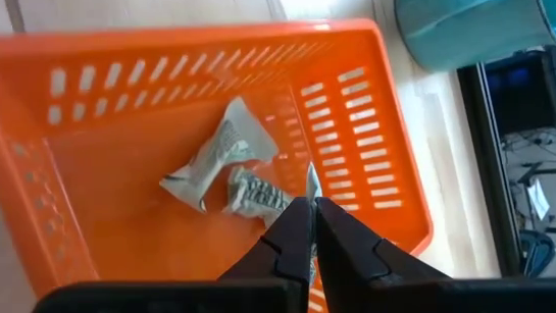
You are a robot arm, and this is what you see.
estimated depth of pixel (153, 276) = 134 millimeters
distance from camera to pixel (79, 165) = 123 millimeters
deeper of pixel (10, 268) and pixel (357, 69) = Pixel (357, 69)
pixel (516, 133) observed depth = 2228 millimeters
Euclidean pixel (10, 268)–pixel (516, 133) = 2745 millimeters
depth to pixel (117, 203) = 130 millimeters
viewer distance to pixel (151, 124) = 141 millimeters
